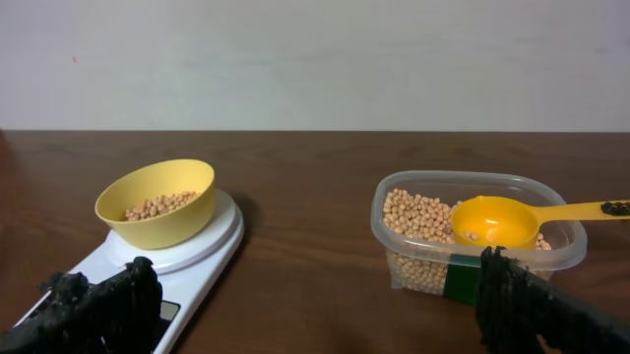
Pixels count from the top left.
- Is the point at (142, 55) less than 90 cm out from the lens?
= yes
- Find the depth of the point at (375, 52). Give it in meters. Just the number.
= 0.547
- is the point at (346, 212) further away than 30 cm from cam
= yes
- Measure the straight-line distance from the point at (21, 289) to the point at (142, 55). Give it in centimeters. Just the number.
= 47.2
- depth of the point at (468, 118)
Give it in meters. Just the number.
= 0.569
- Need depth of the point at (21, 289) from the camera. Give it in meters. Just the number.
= 0.350
